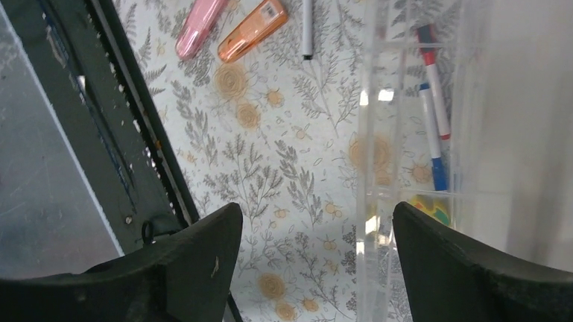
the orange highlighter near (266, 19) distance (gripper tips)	23.7cm.
